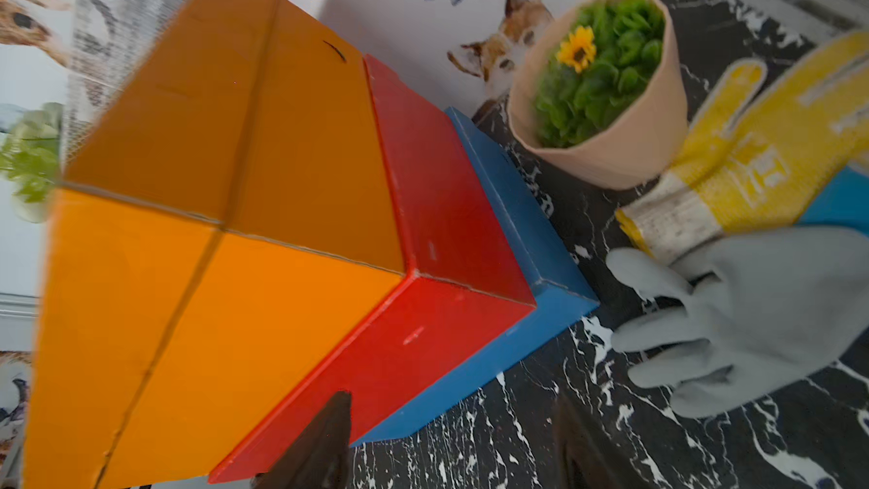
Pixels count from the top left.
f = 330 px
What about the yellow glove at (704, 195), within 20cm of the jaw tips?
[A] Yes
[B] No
B
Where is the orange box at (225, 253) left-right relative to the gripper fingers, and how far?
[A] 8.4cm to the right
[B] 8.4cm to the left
B
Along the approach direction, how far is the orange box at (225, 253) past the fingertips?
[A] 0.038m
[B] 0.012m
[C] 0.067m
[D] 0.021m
A
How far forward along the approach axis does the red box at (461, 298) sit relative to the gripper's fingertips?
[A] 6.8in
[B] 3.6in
B
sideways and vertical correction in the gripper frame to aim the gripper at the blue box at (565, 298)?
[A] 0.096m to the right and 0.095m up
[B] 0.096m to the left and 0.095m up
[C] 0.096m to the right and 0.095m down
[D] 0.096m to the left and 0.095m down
C
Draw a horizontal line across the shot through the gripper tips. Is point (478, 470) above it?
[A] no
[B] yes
A
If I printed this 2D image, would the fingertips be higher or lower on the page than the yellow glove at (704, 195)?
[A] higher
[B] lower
B
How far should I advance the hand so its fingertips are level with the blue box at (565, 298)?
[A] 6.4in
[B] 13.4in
A
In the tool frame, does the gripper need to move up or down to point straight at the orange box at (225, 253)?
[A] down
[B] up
B
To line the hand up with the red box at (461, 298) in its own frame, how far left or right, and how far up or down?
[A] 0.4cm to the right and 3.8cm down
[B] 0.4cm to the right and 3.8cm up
A
